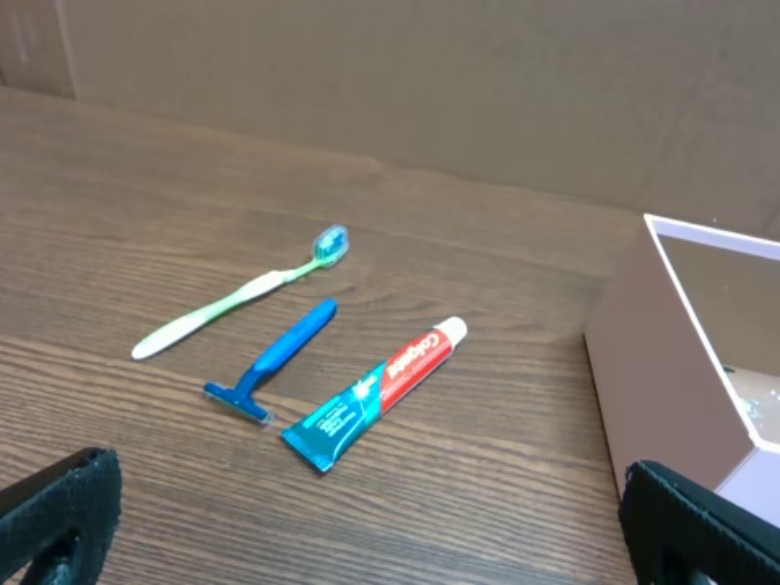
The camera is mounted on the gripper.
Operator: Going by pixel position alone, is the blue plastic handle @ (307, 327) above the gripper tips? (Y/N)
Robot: Y.
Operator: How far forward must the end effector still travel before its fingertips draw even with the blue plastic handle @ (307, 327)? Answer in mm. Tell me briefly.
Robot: Approximately 226 millimetres.
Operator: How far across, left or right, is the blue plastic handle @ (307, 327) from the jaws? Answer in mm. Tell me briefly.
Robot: 39 millimetres to the left, approximately.
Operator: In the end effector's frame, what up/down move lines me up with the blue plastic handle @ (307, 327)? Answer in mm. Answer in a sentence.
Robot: It's 97 millimetres down.
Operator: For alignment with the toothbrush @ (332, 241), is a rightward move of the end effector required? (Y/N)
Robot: N
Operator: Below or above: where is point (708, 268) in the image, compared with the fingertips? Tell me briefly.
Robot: Point (708, 268) appears above the fingertips in the image.
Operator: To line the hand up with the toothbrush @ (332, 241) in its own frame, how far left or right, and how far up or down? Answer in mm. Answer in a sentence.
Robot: It's 29 millimetres to the left and 74 millimetres down.
